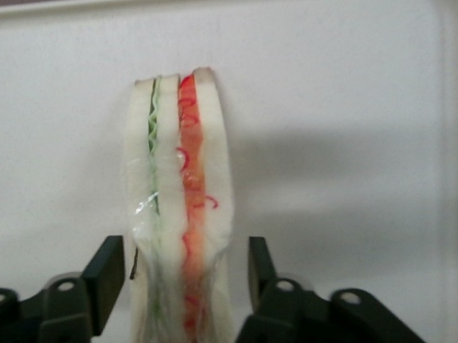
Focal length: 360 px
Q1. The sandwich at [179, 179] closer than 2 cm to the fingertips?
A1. nope

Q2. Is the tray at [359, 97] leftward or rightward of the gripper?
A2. right

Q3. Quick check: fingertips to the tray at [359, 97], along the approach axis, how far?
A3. approx. 0.066 m

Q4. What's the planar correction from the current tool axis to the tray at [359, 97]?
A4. right: 0.102 m, then up: 0.068 m

